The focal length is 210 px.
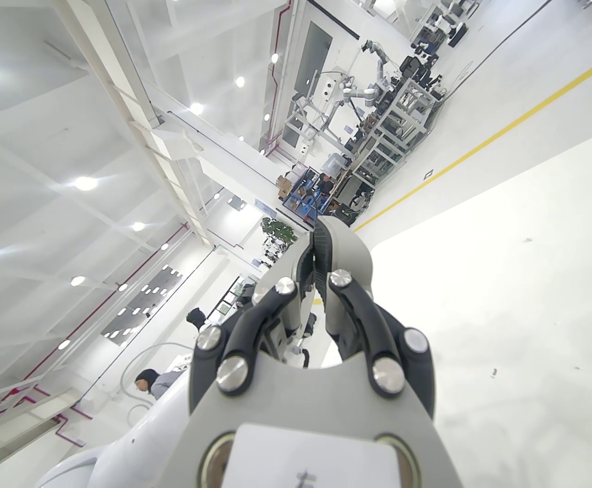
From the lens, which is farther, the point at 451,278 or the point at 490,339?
the point at 451,278

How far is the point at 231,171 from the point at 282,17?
366.8 centimetres

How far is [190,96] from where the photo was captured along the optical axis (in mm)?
4006

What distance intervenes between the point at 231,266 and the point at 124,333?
121.09 inches

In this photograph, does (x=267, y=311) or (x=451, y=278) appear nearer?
(x=267, y=311)

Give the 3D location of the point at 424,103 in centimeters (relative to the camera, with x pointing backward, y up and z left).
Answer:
(-378.9, 229.3, -203.3)

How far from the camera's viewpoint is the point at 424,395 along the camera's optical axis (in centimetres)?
6.1

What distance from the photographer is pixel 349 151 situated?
14.728 feet

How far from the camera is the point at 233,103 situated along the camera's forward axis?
16.488 ft

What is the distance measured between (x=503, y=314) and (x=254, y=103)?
660.3 centimetres

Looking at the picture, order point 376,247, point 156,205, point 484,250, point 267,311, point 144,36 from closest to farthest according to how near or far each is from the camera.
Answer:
point 267,311 → point 484,250 → point 376,247 → point 144,36 → point 156,205

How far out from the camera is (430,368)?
2.59 inches

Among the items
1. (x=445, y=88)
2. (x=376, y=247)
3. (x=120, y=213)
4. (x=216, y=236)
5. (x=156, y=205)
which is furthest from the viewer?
(x=216, y=236)

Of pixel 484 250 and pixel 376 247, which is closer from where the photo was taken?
pixel 484 250

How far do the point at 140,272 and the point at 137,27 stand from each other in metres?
5.88

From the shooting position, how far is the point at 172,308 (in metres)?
5.99

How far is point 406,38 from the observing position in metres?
4.68

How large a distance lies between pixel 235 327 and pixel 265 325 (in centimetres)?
1.1

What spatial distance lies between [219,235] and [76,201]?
343.6 cm

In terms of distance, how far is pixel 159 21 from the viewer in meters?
2.90

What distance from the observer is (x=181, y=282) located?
634.7cm

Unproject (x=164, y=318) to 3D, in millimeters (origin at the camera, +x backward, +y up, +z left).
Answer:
(-5841, -2550, 4235)

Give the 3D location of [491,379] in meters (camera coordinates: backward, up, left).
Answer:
(-0.258, -0.189, -0.222)
